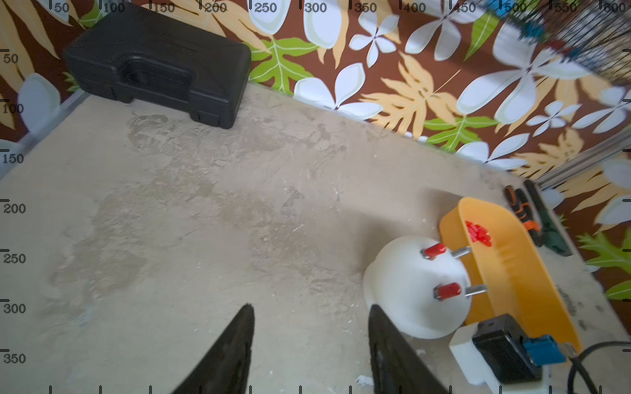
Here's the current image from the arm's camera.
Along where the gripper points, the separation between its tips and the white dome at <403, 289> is 11.6 centimetres.
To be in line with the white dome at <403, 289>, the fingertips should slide 10.2 centimetres to the right.
